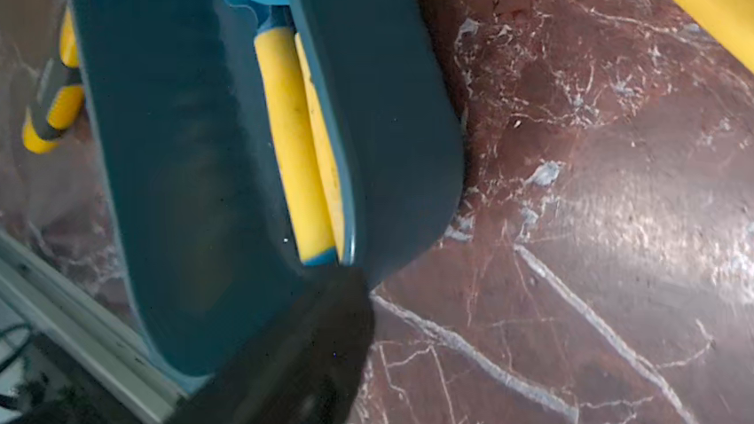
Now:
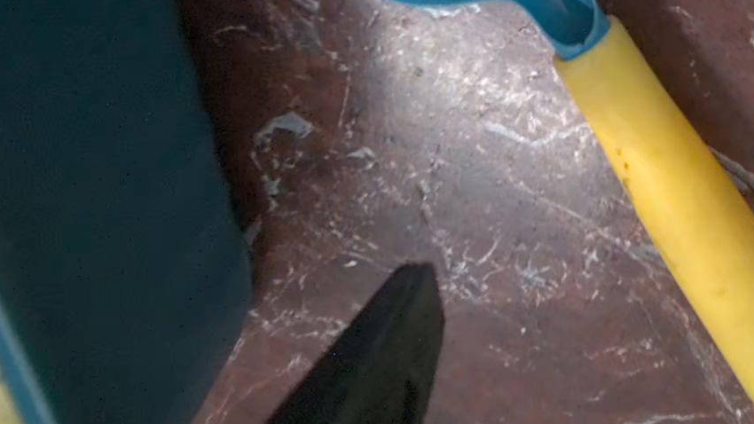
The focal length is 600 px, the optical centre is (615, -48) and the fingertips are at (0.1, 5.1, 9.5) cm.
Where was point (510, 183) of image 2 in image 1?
[587, 14]
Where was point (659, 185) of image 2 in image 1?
out of view
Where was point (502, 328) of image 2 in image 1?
[619, 147]
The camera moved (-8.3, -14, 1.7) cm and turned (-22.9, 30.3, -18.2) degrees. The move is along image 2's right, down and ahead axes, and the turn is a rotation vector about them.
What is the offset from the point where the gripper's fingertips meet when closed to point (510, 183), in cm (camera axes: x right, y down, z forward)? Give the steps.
Same point in image 1: (587, 14)
Lens distortion: small
With the camera's turn undone = (587, 14) rotated by (22.9, -30.3, 18.2) degrees = (237, -322)
Disparity in y = -322 − 183 = -505 px
Pixels from centre = -322 − (-48) = -274 px
Depth = (focal length × move down − pixels from centre × move ahead) / disparity = (600 × (-14) − (-274) × 1.7) / (-505) = (-8400 − (-465.8)) / (-505) = -7934.2 / (-505) = 15.7 cm
Right of the camera ≈ -2.7 cm
Down from the camera ≈ 5.6 cm
From the fingertips = (right, down, depth) − fingertips = (-2.7, 5.6, 15.7) − (0.1, 5.1, 9.5) = (-2.8, 0.5, 6.2) cm
Between the fingers? no
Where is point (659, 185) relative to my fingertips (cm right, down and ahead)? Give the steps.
Same point in image 1: out of view, so can't triangulate
Depth by eye ≈ 13.1 cm
Right of the camera ≈ 1.0 cm
Down from the camera ≈ 4.8 cm
From the fingertips = (right, down, depth) − fingertips = (1.0, 4.8, 13.1) − (0.1, 5.1, 9.5) = (0.9, -0.3, 3.6) cm
Between the fingers? no
